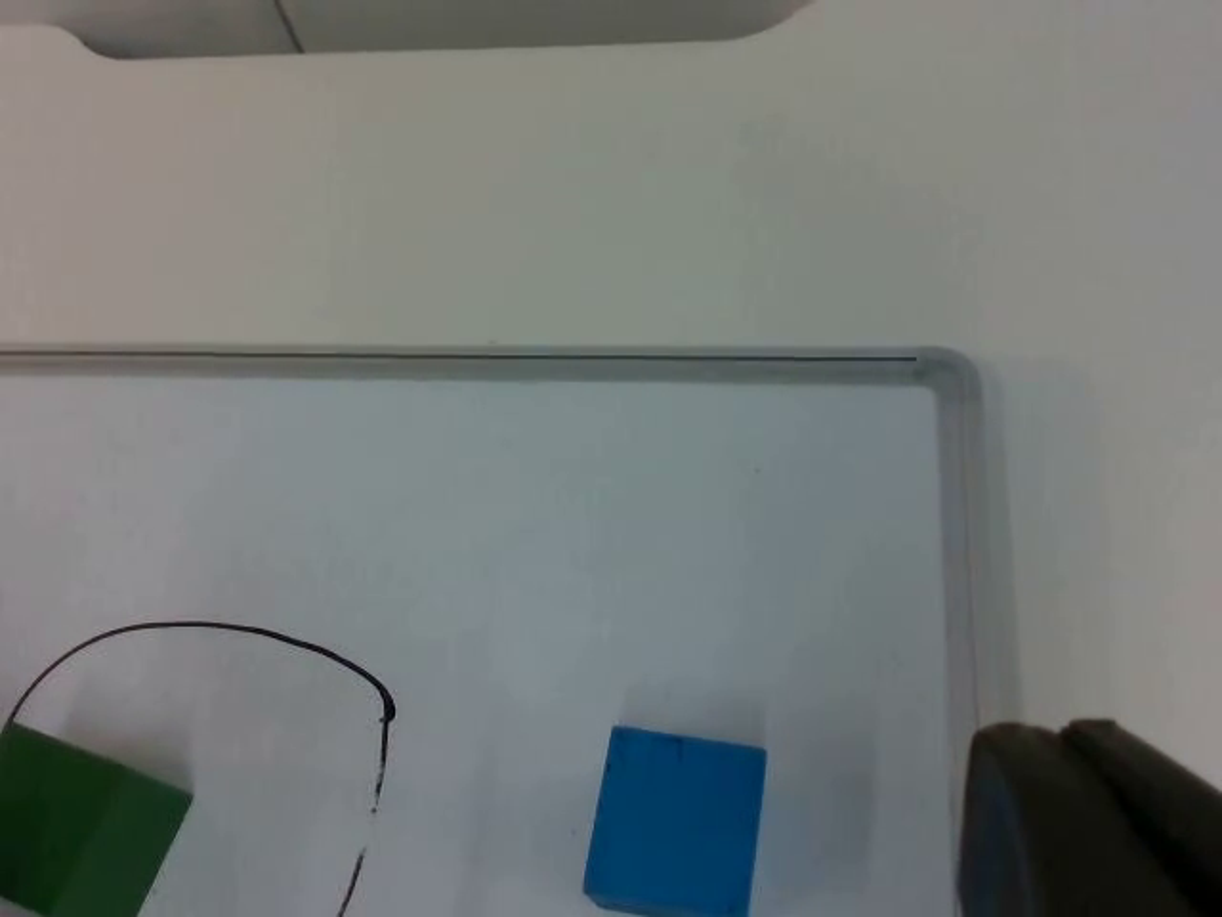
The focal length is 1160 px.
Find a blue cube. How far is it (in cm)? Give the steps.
Position in the image: (676, 822)
Edge pixels: (596, 815), (756, 840)
Span in pixels = √((756 − 596)² + (840 − 815)²) = 162 px
True span ≈ 4.8 cm
Distance from the camera = focal length × true span ÷ span in pixels = 1160 × 4.8 ÷ 162 = 34.4 cm
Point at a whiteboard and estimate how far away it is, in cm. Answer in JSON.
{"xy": [558, 554], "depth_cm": 45.4}
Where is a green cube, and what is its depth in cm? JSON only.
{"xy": [86, 822], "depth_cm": 37.7}
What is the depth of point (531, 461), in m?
0.47
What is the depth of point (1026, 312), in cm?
47.8
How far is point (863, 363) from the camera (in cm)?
47.3
